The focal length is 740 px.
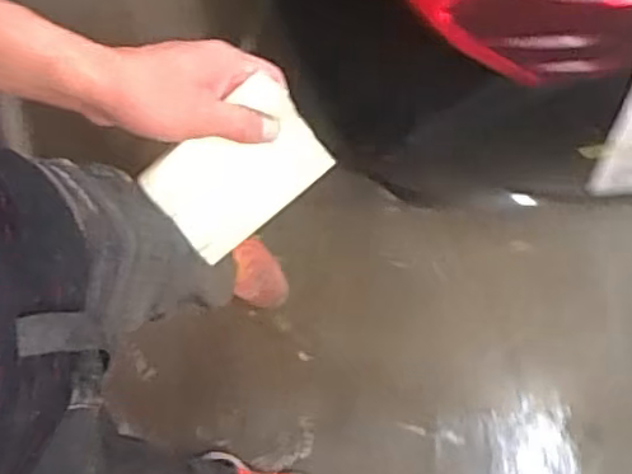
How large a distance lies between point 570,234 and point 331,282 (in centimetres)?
48.3

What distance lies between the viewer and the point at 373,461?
1.46 meters

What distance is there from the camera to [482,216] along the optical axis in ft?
4.79

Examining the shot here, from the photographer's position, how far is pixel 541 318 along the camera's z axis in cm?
140.1

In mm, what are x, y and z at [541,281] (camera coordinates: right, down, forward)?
(435, 86, 1414)

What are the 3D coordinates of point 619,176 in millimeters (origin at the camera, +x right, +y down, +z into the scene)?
(382, -77, 910)

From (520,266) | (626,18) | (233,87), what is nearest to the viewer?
(233,87)

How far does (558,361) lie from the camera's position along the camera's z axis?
4.571ft

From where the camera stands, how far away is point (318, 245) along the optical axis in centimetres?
153.3

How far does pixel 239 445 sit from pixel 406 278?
1.505ft

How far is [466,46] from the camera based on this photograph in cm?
63.0

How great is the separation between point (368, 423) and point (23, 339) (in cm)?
101.2

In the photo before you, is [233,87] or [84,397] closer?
[233,87]

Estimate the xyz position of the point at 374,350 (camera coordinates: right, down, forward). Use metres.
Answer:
(0.117, 0.226, 1.484)

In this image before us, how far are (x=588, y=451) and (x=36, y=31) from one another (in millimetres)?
1313

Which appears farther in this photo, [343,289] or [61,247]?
[343,289]

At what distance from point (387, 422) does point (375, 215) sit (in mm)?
413

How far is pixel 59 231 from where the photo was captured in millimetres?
626

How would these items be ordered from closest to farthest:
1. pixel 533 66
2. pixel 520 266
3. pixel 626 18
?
pixel 626 18, pixel 533 66, pixel 520 266

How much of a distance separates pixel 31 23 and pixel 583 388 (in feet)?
4.08

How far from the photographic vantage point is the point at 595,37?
599 millimetres

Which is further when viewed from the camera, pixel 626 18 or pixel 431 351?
pixel 431 351

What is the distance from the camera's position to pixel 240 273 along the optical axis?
1496mm
